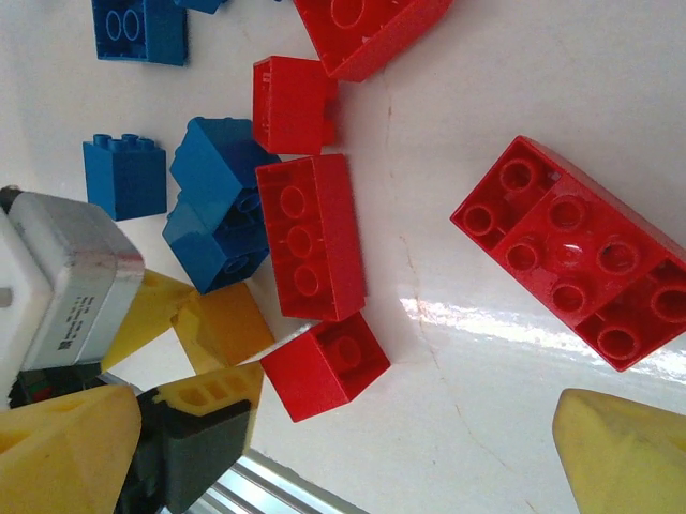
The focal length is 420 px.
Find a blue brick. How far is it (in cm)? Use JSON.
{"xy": [127, 166], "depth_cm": 22.5}
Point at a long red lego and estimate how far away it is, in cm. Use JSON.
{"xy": [306, 193], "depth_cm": 16.0}
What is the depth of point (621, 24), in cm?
10.9
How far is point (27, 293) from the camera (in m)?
0.11
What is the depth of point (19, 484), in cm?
6.2
